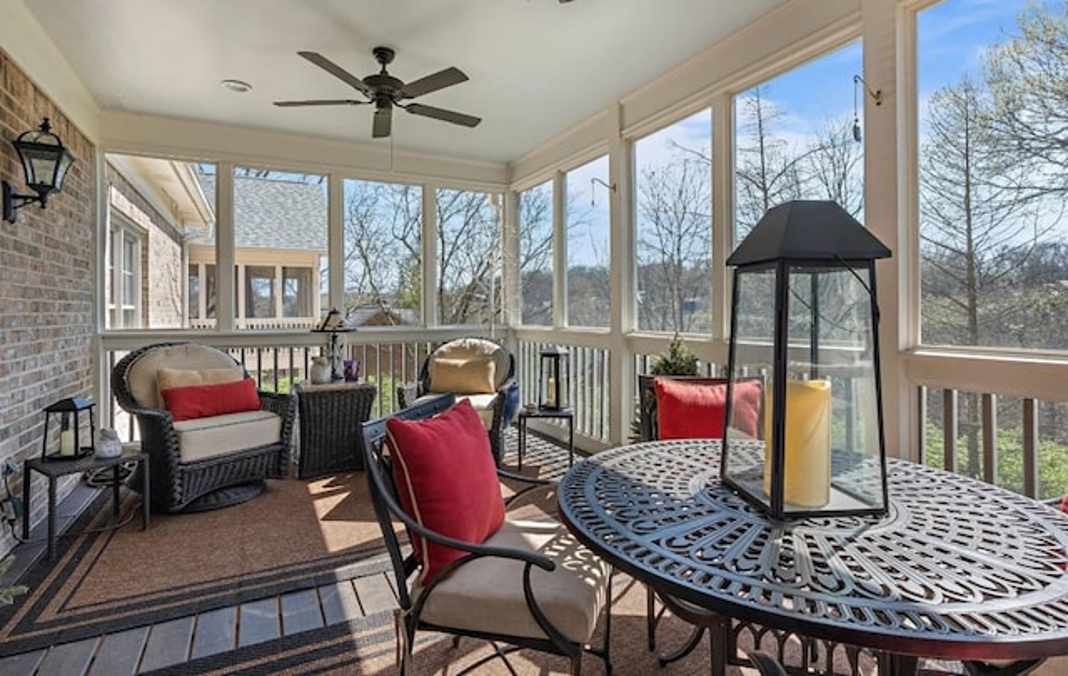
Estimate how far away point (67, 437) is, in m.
3.035
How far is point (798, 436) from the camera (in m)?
1.250
